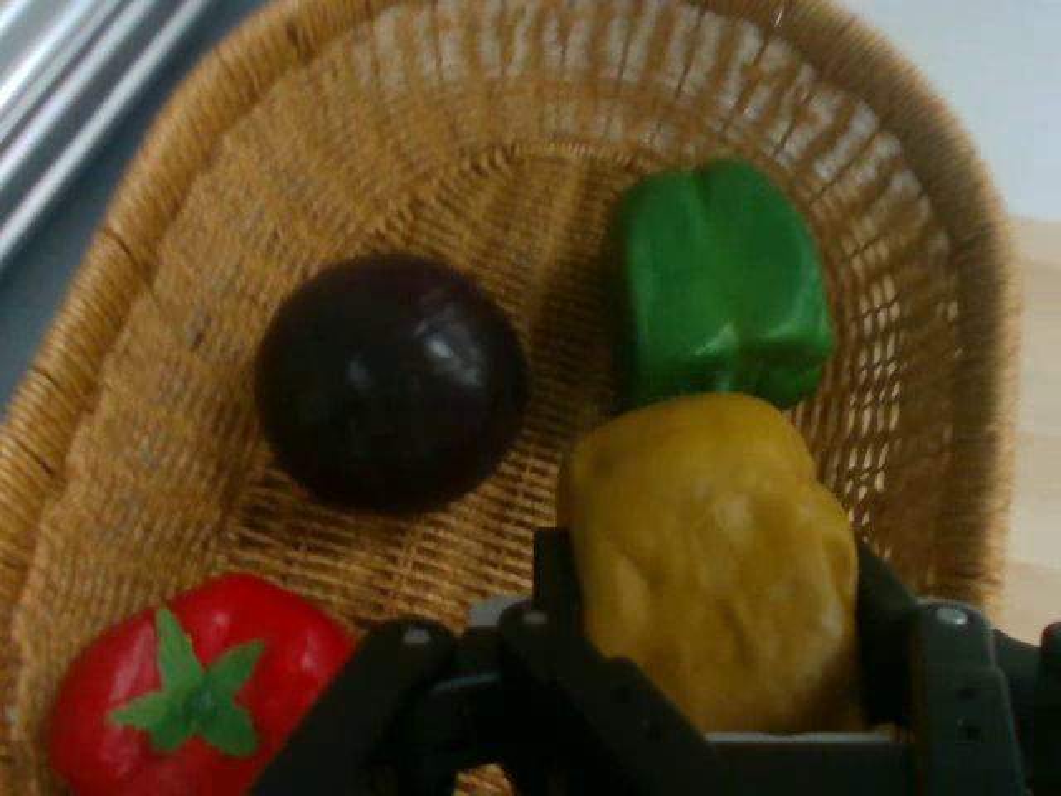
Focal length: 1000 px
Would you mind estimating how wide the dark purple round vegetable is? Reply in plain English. About 7.7cm, judging by the image.
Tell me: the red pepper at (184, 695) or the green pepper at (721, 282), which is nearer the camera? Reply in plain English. Going with the red pepper.
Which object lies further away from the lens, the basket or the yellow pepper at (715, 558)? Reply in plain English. I'd go with the basket.
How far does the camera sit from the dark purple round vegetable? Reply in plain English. 26.9cm.
